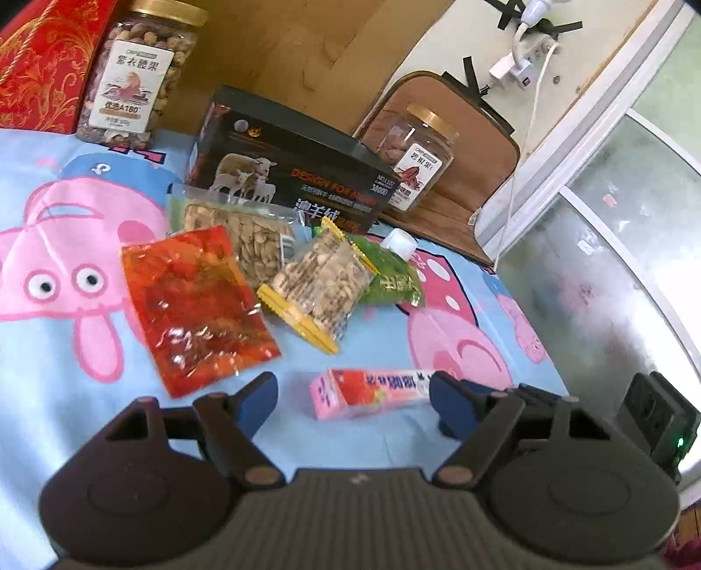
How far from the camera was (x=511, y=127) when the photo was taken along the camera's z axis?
0.54 m

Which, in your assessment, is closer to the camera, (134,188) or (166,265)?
(166,265)

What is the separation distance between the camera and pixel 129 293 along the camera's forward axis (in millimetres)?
139

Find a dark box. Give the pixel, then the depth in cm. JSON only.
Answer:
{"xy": [285, 176], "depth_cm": 25.9}

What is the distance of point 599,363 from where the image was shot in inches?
19.44

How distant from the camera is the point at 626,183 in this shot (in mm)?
459

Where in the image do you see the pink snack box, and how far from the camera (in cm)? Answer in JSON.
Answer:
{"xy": [373, 393], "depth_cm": 17.3}

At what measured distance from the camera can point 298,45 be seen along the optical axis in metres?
0.32

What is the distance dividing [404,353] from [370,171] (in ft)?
0.55

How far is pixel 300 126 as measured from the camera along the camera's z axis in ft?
1.05

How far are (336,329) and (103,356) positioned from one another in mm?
138

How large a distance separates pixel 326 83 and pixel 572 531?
0.50 meters

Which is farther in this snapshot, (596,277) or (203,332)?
(596,277)

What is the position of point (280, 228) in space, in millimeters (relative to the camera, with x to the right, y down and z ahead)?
(-55, -51, 220)

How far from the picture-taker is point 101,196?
17.1 centimetres

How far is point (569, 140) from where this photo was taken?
0.54 meters

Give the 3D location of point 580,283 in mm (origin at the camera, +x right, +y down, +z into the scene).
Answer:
(440, -36, 539)

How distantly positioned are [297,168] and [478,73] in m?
0.41

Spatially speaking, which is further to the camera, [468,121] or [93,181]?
[468,121]
